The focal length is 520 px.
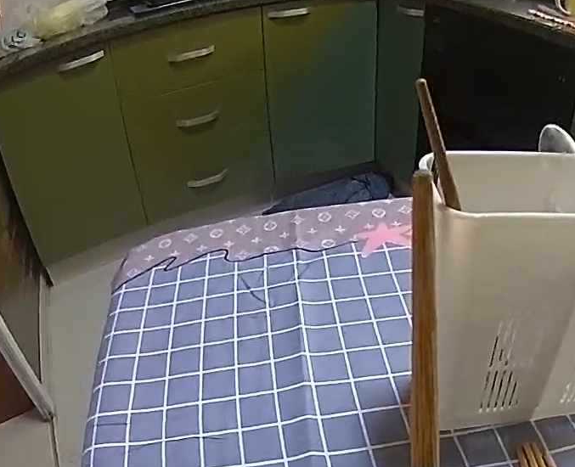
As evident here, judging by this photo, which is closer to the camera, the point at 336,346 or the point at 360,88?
the point at 336,346

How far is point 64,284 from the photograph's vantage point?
1739 mm

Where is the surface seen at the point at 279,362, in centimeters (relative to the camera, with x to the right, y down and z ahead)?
(-0.7, 8.8, 35.7)

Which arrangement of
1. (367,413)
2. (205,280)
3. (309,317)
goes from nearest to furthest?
(367,413), (309,317), (205,280)

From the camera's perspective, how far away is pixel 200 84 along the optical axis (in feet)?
5.272

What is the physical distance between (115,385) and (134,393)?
20 millimetres

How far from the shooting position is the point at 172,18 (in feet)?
4.807

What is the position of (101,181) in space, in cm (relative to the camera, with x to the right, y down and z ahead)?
(-61.4, -19.4, 164.4)

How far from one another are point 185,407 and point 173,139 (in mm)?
1435

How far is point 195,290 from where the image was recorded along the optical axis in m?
0.439

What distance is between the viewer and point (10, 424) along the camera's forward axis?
126.0 cm

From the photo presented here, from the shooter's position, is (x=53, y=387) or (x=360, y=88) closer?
(x=53, y=387)

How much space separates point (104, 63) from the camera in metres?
1.456

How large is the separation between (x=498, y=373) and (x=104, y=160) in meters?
1.562

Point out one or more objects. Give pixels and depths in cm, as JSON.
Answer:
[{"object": "white plastic utensil holder", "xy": [563, 280], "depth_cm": 21.6}, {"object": "table", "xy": [223, 399], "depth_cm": 33.6}, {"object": "light wooden chopstick", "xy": [425, 348], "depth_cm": 11.4}, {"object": "spoon", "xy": [560, 144], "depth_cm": 24.3}]

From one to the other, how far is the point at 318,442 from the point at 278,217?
263 millimetres

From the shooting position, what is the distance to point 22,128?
144.5 centimetres

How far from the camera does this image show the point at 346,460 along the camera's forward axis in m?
0.283
